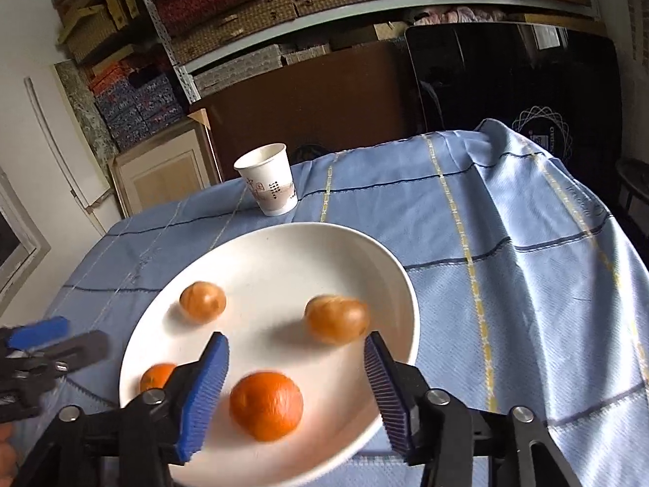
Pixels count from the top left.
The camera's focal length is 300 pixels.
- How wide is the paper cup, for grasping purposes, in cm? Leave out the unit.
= 6.0
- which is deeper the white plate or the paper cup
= paper cup
